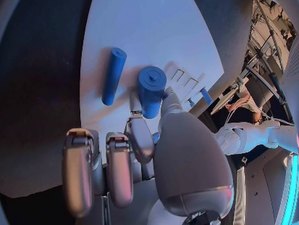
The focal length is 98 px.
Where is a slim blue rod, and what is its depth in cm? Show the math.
Position in the image: (113, 77)
Edges: (107, 105), (119, 48)
Size in the image = sqrt((119 - 107)**2 + (105 - 48)**2) = 58 px
Real size ~ 5.0 cm
Depth = focal length * real size / size in the image = 98 * 5.0 / 58 = 8.4 cm
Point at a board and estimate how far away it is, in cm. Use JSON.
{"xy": [145, 13], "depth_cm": 6.4}
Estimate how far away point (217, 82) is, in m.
0.339
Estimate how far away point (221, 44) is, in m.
0.154
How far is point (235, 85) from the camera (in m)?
1.146
